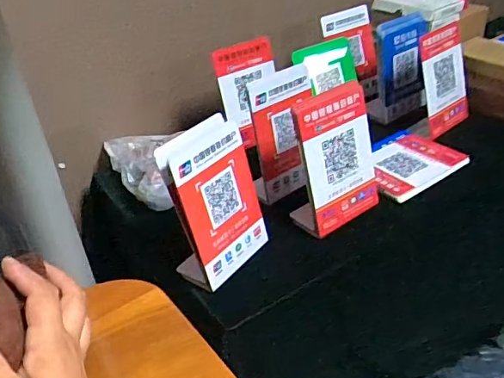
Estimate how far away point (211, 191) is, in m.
0.521
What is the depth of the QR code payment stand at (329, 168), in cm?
61.0
